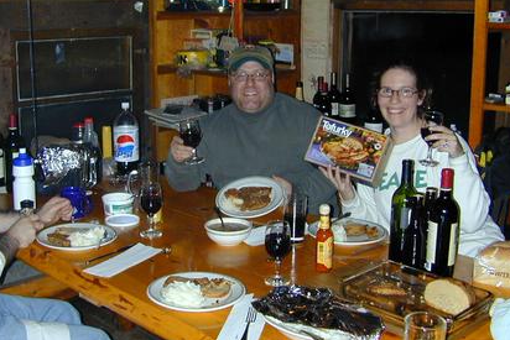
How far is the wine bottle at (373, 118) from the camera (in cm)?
357.1
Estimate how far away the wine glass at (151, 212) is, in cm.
234.8
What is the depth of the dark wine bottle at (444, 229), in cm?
190.7
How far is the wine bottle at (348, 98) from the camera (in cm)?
379.0
